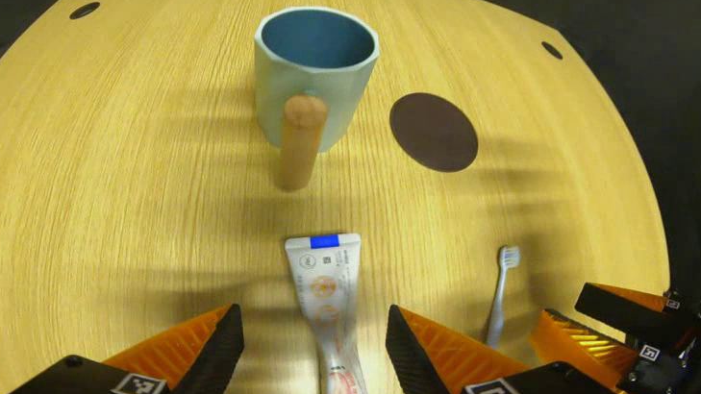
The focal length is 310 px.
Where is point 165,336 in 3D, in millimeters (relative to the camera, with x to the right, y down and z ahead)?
(-72, 65, 95)

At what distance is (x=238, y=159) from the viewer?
0.677ft

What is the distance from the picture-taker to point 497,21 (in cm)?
41.1

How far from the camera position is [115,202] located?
0.557 feet

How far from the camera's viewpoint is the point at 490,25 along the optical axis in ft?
1.293

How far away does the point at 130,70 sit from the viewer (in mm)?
212

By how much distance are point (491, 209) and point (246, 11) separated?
35.0cm

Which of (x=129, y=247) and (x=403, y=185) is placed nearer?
(x=129, y=247)

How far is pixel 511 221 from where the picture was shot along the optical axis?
245mm

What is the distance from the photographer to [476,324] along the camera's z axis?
0.202 meters

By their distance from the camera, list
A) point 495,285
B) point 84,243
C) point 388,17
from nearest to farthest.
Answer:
point 84,243 → point 495,285 → point 388,17

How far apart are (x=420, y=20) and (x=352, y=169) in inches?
11.41

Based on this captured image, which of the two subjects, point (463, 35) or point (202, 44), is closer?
point (202, 44)

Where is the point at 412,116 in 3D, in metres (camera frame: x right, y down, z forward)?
(0.055, -0.080, 0.260)

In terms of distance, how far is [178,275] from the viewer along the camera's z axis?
166 mm

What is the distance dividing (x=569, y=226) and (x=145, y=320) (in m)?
0.386

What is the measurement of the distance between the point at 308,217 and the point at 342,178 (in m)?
0.042

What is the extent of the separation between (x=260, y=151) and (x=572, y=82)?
540 millimetres

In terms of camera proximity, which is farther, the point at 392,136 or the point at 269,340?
the point at 392,136

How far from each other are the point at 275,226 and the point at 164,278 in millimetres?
84

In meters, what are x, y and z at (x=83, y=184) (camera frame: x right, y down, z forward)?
(-0.199, -0.008, 0.166)

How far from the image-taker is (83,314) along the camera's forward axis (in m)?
0.133

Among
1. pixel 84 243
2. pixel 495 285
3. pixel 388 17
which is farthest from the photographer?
pixel 388 17
